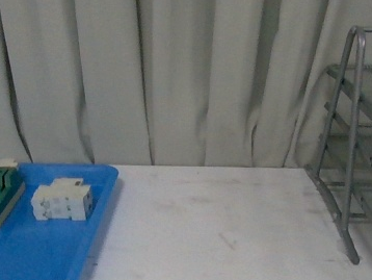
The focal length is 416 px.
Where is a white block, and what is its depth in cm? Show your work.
Pixel: (63, 202)
Endpoints: (31, 198), (92, 199)
Size in the image = √((92 - 31)² + (199 - 198)²) = 61 px
Physical size ≈ 8.6 cm
Depth = focal length × physical size / size in the image = 416 × 8.6 / 61 = 58.6 cm
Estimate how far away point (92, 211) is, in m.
0.609
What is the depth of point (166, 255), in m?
0.535
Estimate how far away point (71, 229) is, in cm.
57.7
